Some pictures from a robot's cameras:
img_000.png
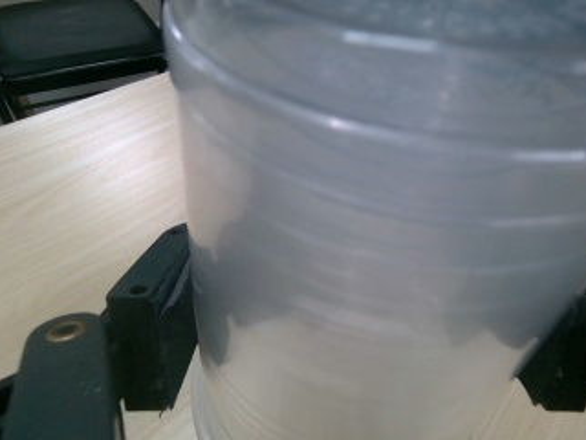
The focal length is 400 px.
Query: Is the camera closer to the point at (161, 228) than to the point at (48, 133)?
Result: yes
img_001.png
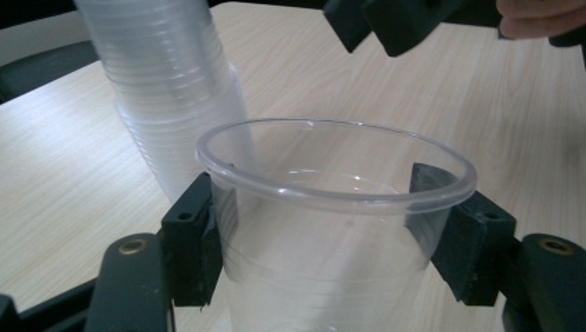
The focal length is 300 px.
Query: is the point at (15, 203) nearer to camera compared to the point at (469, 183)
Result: no
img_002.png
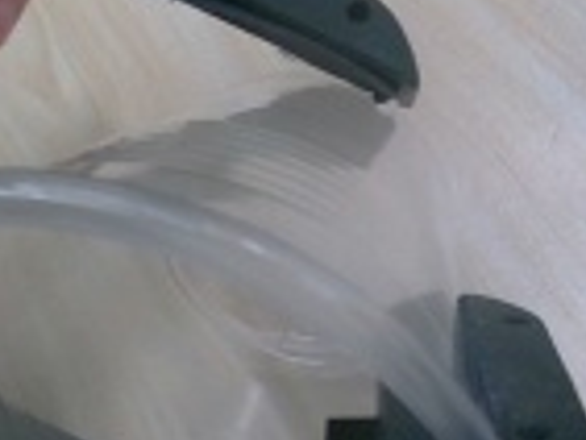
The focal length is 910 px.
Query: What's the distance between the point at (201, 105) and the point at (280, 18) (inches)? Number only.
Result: 6.5
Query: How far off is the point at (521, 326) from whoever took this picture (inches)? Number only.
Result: 4.3
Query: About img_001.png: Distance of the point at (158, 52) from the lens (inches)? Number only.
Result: 5.3
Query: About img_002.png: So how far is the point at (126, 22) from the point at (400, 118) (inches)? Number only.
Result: 4.9
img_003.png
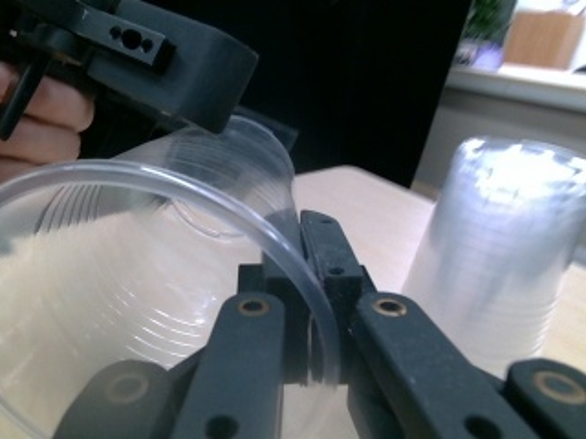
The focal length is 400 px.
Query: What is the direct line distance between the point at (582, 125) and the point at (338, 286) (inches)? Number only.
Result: 62.4
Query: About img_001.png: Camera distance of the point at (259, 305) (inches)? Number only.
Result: 2.9
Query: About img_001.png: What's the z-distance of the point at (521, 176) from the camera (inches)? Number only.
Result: 8.9
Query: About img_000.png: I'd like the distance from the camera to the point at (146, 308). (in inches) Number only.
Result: 2.7
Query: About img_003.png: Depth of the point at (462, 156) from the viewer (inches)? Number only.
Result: 6.9
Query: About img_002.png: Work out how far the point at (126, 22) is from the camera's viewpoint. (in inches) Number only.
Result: 12.7
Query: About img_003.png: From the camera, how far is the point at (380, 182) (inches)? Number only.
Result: 25.8
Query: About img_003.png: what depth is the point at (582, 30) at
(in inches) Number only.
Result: 68.3
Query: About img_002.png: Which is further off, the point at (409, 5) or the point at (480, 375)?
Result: point at (409, 5)
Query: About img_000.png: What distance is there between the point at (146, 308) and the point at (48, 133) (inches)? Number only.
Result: 12.4
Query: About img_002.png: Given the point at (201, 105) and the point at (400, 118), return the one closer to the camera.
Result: point at (400, 118)
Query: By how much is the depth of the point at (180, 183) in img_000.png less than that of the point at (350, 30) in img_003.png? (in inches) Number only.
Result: 26.5
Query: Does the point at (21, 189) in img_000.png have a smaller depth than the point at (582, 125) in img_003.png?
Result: yes
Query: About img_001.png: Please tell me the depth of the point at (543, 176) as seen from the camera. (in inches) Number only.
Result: 8.8
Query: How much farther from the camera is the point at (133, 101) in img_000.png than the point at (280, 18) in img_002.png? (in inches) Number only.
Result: 9.3
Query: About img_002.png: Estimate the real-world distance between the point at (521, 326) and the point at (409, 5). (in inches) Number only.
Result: 6.6
